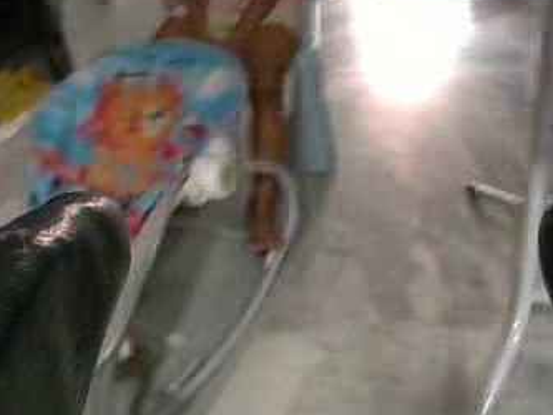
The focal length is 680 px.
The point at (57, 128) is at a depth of 1.142m.
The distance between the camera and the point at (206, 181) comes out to 0.961m.
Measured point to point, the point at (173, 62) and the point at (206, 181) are 0.326m apart.
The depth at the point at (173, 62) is 1.186m.
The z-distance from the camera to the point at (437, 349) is 1.047m.
